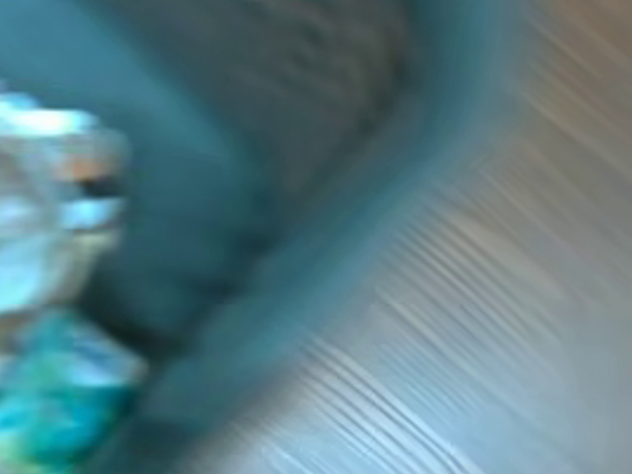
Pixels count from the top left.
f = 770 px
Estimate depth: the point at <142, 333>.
about 16 inches
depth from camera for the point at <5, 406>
about 14 inches
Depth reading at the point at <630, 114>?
about 20 inches
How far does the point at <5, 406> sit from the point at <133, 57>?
about 8 inches
